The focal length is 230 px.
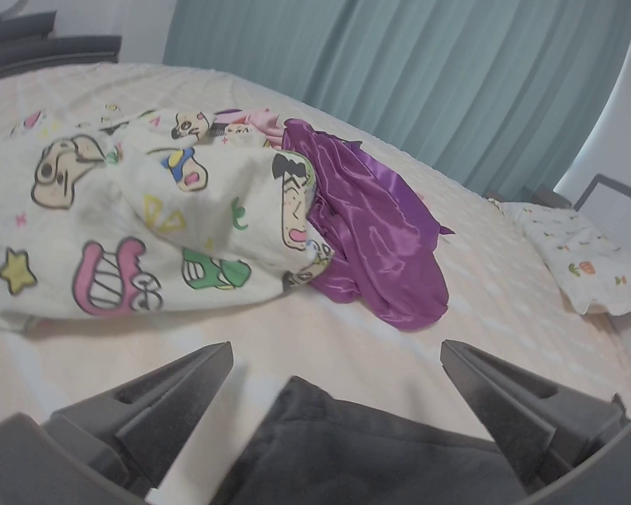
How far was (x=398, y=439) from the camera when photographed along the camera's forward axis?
0.312 feet

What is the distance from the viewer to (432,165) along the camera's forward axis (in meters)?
1.170

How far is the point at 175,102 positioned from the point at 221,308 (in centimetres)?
48.5

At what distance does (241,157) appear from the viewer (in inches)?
4.97

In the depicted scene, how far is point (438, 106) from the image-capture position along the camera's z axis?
38.92 inches

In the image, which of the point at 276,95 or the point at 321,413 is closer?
the point at 321,413

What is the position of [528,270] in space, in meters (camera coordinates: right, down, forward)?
(0.474, 0.051, 0.383)

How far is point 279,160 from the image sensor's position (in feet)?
0.437

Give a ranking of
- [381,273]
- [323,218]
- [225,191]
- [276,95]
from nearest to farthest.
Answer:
1. [225,191]
2. [381,273]
3. [323,218]
4. [276,95]

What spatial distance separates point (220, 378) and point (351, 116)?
144.1cm

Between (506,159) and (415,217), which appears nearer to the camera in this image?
(415,217)

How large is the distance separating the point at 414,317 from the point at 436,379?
5.0 centimetres

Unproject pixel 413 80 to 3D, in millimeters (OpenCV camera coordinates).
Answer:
(522, -934, 968)

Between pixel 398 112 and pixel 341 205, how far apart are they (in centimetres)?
125.9

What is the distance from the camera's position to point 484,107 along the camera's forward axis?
881 mm

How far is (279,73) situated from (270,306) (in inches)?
64.31

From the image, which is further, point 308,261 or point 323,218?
point 323,218

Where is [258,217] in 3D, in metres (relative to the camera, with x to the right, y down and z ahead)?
(-0.033, -0.020, 0.131)

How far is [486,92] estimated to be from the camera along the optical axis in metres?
0.834

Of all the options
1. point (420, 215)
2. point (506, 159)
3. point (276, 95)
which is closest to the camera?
point (420, 215)

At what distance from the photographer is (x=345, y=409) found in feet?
0.353

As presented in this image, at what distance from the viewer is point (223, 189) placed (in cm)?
12.1

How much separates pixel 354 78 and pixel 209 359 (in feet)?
4.825
